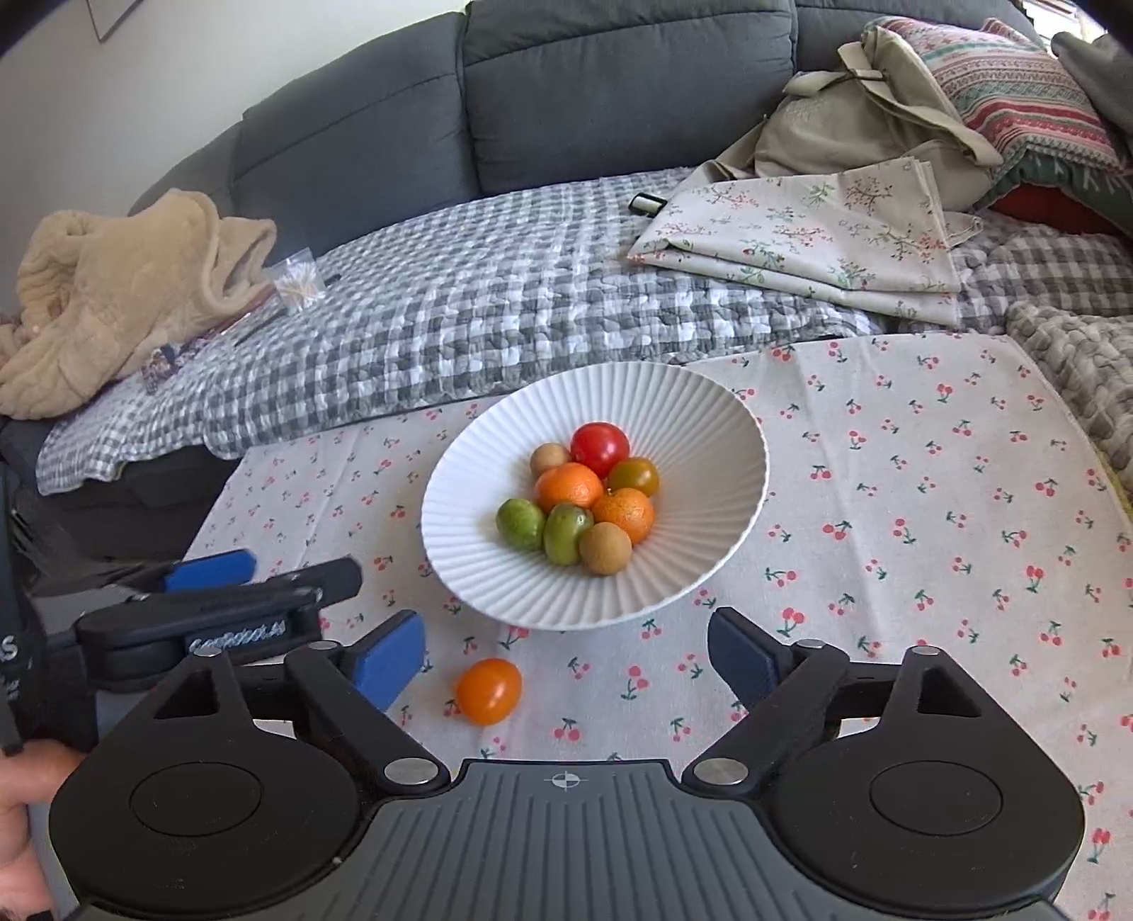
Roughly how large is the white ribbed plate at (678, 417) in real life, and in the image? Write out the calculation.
Physical span ≈ 20.7 cm
Edges: (424, 543), (765, 449)
Apparent span = √((765 - 424)² + (543 - 449)²) = 354 px
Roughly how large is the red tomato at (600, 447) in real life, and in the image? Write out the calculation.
Physical span ≈ 3.3 cm
Edges: (580, 427), (616, 463)
Apparent span = √((616 - 580)² + (463 - 427)²) = 51 px
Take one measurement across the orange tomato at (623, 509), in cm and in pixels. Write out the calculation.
Physical span ≈ 3.3 cm
Edges: (602, 496), (651, 526)
Apparent span = √((651 - 602)² + (526 - 496)²) = 57 px
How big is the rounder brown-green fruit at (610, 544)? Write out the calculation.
Physical span ≈ 2.7 cm
Edges: (583, 562), (627, 535)
Apparent span = √((627 - 583)² + (562 - 535)²) = 52 px
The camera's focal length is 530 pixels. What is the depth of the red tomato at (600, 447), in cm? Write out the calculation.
Depth = focal length · physical span / apparent span = 530 · 3.3 / 51 = 34.3 cm
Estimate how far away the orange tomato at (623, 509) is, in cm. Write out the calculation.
Depth = focal length · physical span / apparent span = 530 · 3.3 / 57 = 30.7 cm
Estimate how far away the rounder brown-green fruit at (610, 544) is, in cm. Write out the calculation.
Depth = focal length · physical span / apparent span = 530 · 2.7 / 52 = 27.5 cm
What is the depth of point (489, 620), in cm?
31.0
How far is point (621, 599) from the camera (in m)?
0.256
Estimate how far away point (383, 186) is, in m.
0.823
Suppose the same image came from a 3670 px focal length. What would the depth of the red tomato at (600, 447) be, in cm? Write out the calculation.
Depth = focal length · physical span / apparent span = 3670 · 3.3 / 51 = 237.5 cm
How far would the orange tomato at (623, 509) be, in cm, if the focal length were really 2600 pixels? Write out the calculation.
Depth = focal length · physical span / apparent span = 2600 · 3.3 / 57 = 150.5 cm
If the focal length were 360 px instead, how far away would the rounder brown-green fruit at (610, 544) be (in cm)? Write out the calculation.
Depth = focal length · physical span / apparent span = 360 · 2.7 / 52 = 18.7 cm
